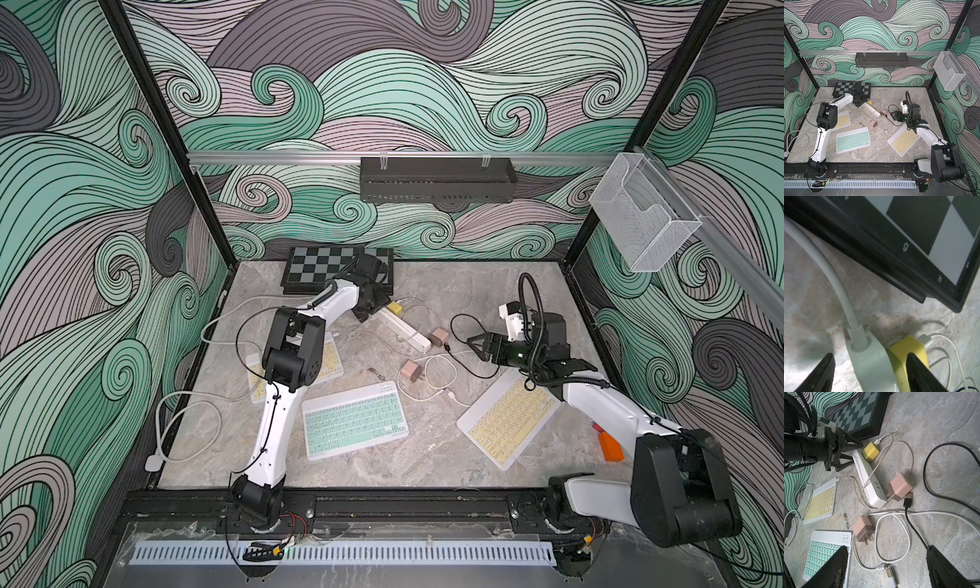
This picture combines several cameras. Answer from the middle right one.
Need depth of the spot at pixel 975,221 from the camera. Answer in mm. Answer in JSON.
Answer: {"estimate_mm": 105}
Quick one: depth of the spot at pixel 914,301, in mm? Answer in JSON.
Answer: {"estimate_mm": 141}
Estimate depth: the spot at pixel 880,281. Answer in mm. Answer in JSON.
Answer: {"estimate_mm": 114}
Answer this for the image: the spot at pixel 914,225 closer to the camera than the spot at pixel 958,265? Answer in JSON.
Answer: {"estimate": true}
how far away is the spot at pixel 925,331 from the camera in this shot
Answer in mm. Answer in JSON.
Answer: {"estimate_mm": 159}
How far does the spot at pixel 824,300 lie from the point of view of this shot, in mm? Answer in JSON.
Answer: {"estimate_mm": 89}
